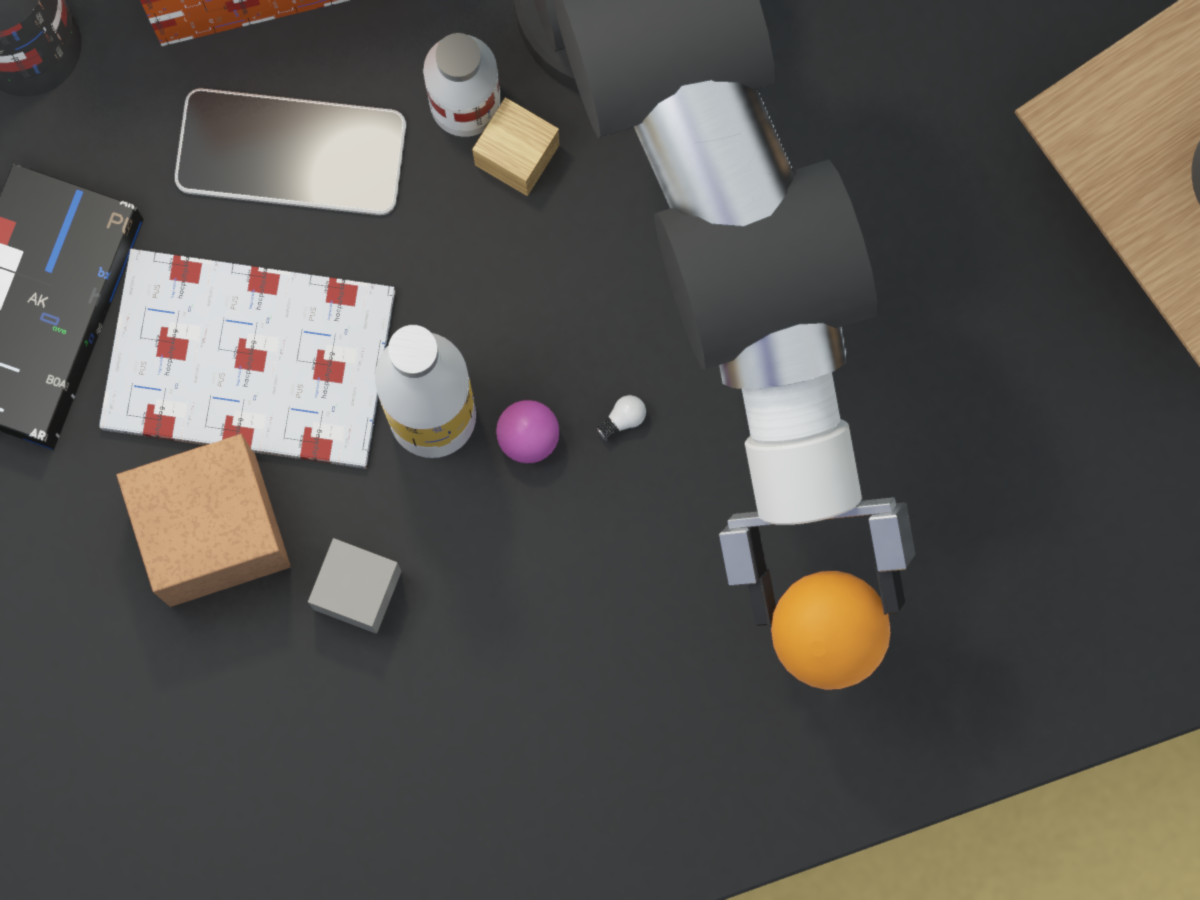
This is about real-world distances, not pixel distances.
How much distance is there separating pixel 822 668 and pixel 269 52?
595 mm

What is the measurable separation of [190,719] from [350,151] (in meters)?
0.41

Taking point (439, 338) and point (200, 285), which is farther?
point (200, 285)

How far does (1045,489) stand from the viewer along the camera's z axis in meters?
2.19

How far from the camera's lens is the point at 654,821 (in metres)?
2.16

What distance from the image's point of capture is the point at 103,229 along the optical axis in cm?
218.2

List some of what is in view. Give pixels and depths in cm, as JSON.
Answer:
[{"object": "block", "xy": [354, 586], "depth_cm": 213.8}, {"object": "book", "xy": [247, 358], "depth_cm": 219.7}]

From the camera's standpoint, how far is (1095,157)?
85.37 inches

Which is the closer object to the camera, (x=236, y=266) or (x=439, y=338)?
(x=439, y=338)

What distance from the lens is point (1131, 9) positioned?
2250mm

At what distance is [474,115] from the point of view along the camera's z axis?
218.7 cm

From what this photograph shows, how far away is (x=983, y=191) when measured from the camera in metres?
2.23

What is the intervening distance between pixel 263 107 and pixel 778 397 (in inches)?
17.95

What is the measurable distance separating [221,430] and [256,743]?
215 millimetres

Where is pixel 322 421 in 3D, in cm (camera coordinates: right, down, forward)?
(-19.0, -2.0, 219.0)

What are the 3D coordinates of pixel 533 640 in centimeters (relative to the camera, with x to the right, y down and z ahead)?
(-4.5, 13.0, 217.8)

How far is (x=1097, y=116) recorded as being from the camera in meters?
2.17
